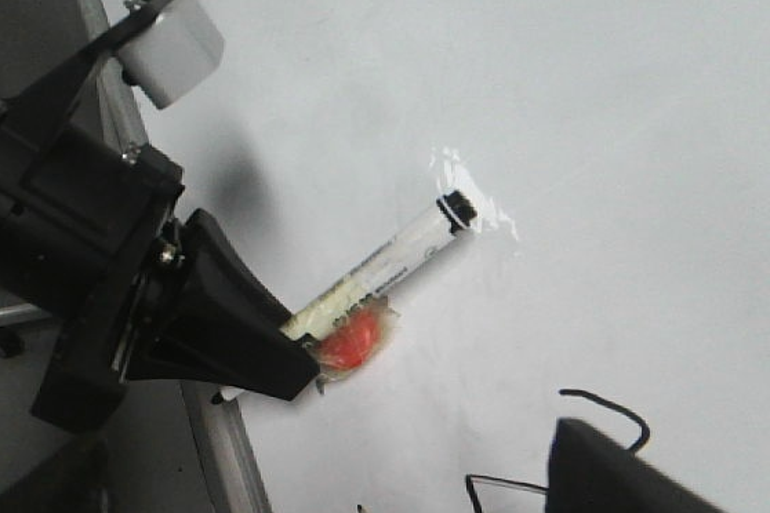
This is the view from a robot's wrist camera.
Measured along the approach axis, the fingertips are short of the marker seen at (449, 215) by 14.1 centimeters.
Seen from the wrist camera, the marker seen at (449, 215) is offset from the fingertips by 4.3 centimeters right.
